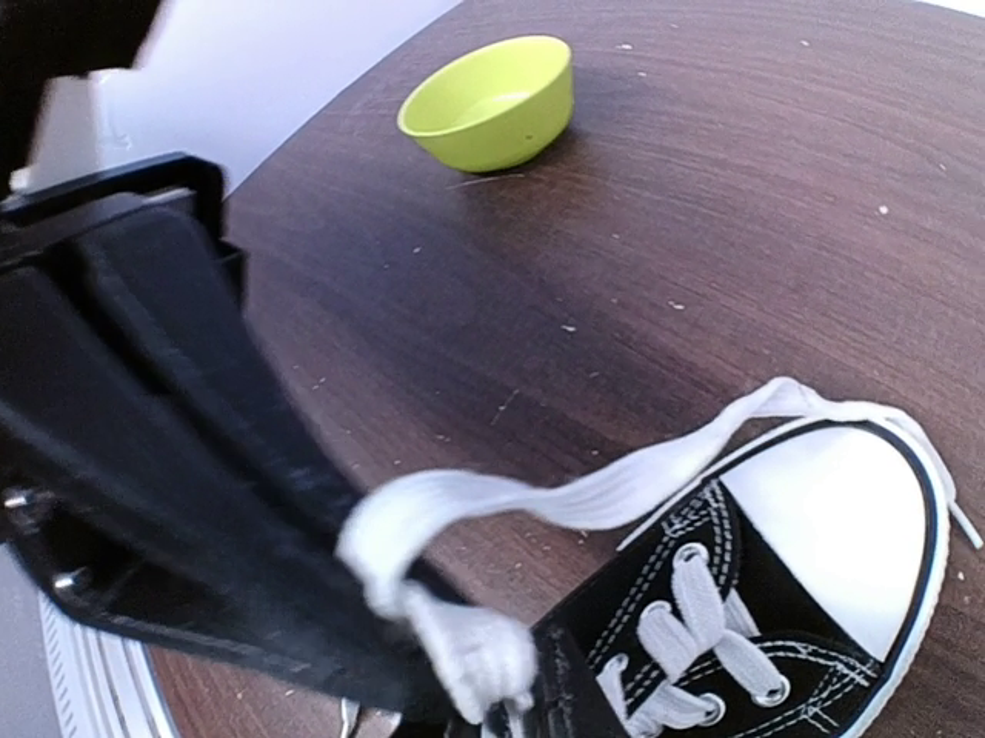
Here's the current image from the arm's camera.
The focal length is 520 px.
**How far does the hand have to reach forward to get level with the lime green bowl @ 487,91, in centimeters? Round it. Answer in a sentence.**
Moving straight along its axis, the tool tip reaches the level of the lime green bowl @ 487,91 after 31 centimeters.

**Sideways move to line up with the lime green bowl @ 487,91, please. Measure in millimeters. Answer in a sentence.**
The lateral shift required before the jaws line up with the lime green bowl @ 487,91 is 12 millimeters to the left.

